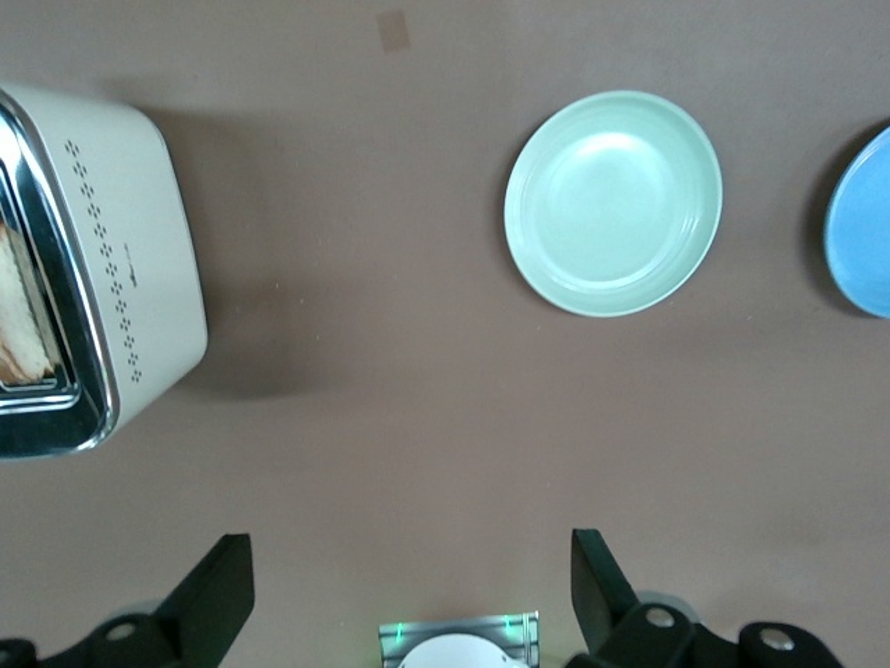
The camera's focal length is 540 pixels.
If the photo were flipped vertically, which side would the pale mint-green plate at (613, 205) be on, left or right?
right
After flipping this image so left swaps with right, is the pale mint-green plate at (613, 205) on the right or left?
left
